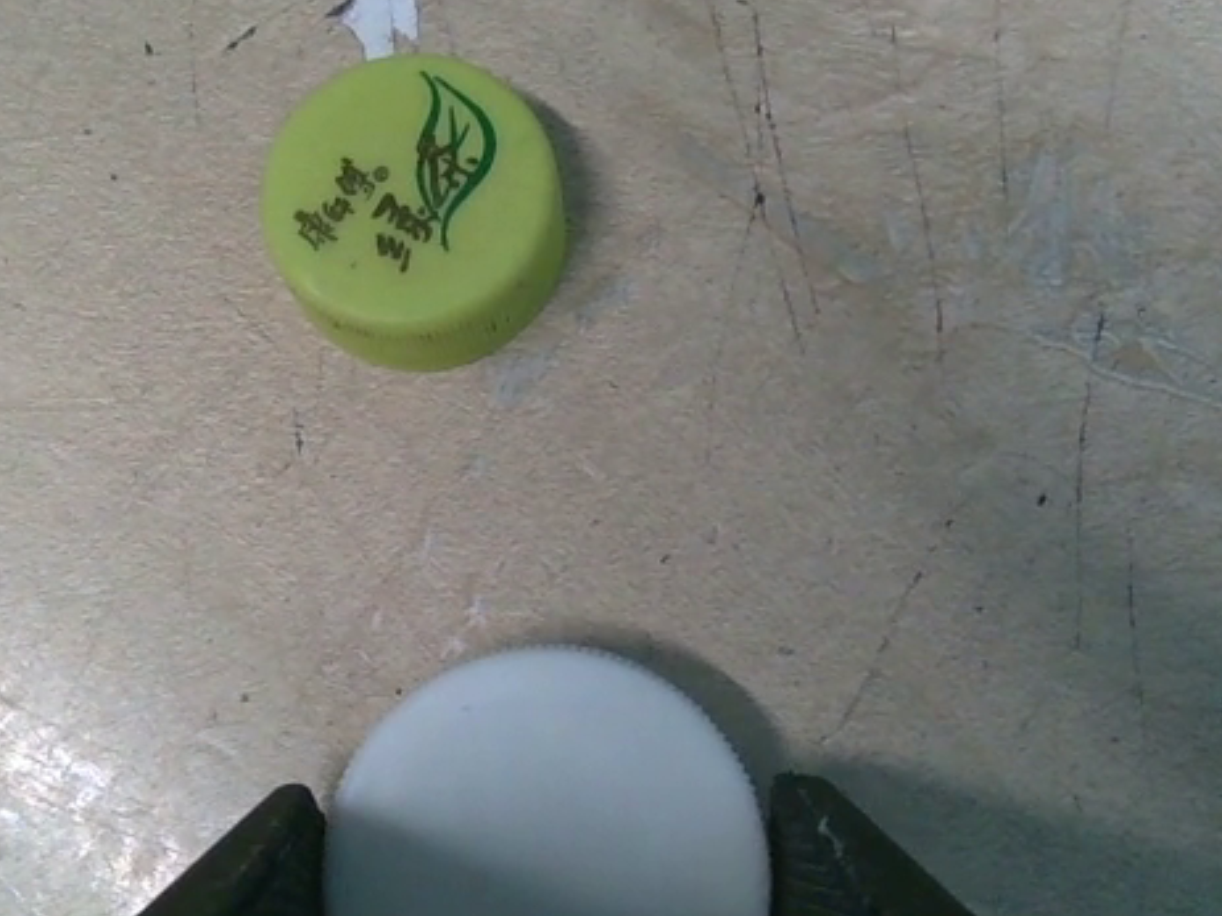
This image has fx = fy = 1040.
Which image direction, left or right, takes a centred tool toward the yellow-green cap at pixel x=415, y=209?
Options: left | right
left
The yellow-green cap at pixel x=415, y=209 would end up on which side, right or left, if the picture were turned through 180°?
Options: left | right
right
